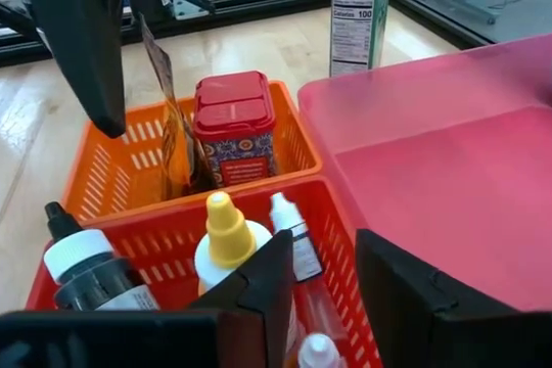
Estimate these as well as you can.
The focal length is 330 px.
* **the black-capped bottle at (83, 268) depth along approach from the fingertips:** 27 millimetres
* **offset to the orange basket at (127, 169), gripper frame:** 143 millimetres left; 24 millimetres down; 157 millimetres forward
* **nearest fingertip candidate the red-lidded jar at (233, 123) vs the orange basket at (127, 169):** the red-lidded jar
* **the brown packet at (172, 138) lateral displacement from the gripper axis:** 85 millimetres left
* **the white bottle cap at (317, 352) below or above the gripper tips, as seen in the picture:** below
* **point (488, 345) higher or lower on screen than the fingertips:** lower
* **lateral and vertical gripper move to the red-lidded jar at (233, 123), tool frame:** 43 millimetres left; 24 millimetres up
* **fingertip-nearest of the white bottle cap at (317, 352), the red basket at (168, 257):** the white bottle cap
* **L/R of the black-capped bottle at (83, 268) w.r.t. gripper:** left
